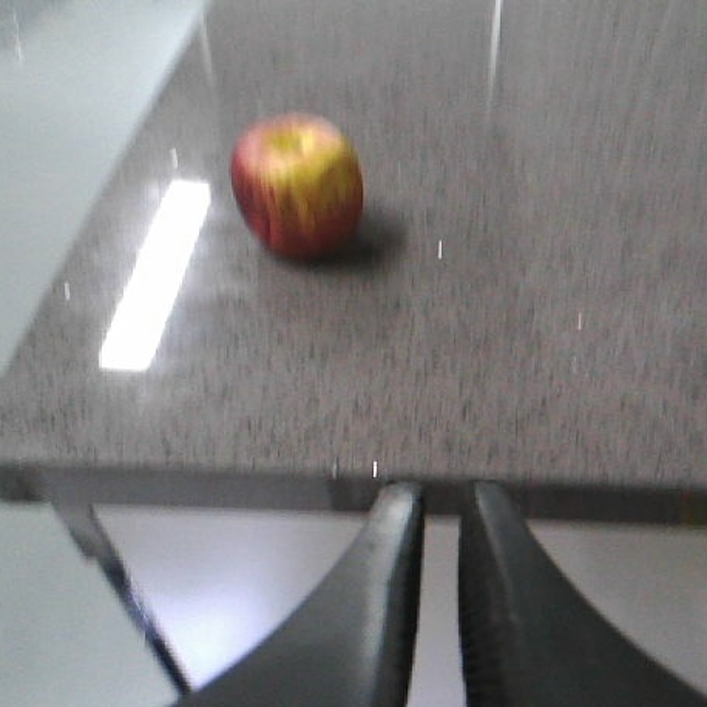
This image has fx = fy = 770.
is the apple at (297, 181) thinner than 100 millimetres across
(Y/N)
Answer: Y
How far into the scene is the apple at (297, 181), counting from the camera?
Answer: Seen from the camera, the apple at (297, 181) lies at a depth of 406 millimetres.
